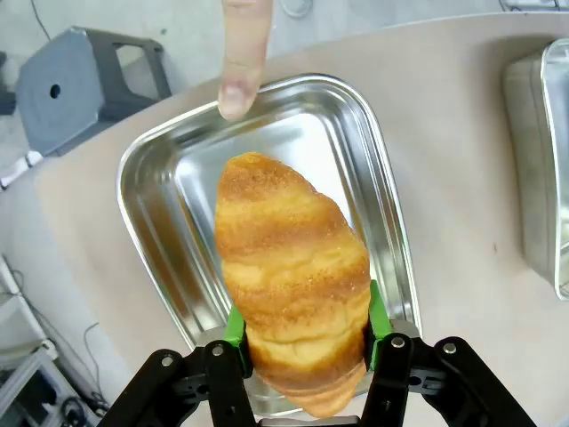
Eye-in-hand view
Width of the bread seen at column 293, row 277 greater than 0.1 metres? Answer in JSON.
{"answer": false}
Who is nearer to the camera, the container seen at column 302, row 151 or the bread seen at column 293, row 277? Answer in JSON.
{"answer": "bread"}
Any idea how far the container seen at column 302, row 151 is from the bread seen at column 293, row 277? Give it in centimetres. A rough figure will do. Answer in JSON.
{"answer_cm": 10}
